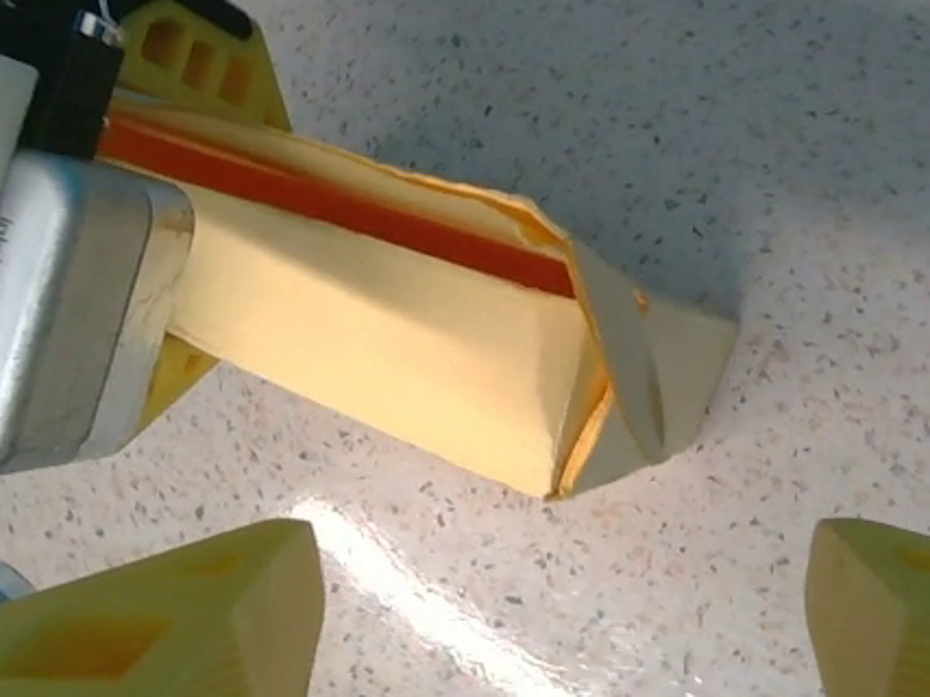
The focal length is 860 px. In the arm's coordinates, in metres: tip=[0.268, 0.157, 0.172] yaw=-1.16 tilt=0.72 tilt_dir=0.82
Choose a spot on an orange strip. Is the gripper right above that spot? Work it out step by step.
Orange strip: pixel (340, 210)
Where the gripper would land: (748, 465)
Offset right in the picture ~ -0.061 m
Offset up in the picture ~ 0.056 m
Picture right, in the arm's axes = (cos(yaw), sin(yaw)) = (cos(-1.16), sin(-1.16)) = (0.399, -0.917)
Picture up, in the arm's axes = (-sin(yaw), cos(yaw)) = (0.917, 0.399)
Move = offset right * picture right + offset up * picture up = -0.061 * (0.399, -0.917) + 0.056 * (0.917, 0.399) = (0.027, 0.078) m
Target = tip + move = (0.268, 0.157) + (0.027, 0.078) = (0.295, 0.235) m
Distance to move = sqrt(0.027**2 + 0.078**2) = 0.083 m
Lined up (within 0.02 m)? 0.083 >= 0.02, so no
